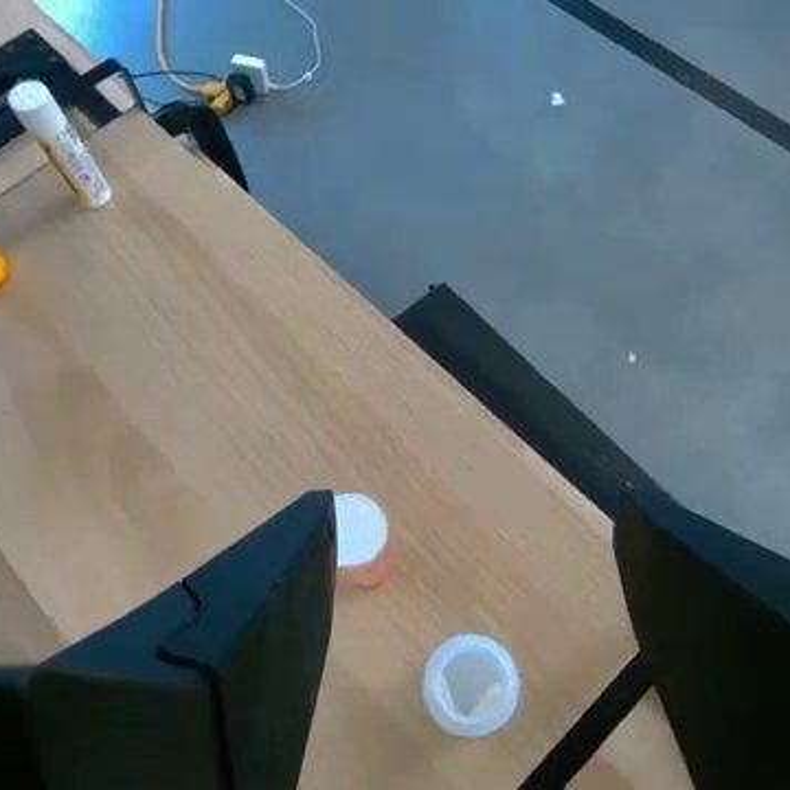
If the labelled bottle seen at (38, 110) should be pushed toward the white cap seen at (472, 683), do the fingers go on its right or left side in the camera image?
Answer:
left
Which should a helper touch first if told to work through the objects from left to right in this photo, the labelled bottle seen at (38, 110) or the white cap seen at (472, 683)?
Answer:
the labelled bottle
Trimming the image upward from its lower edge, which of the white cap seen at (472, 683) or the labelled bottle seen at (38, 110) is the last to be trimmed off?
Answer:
the labelled bottle
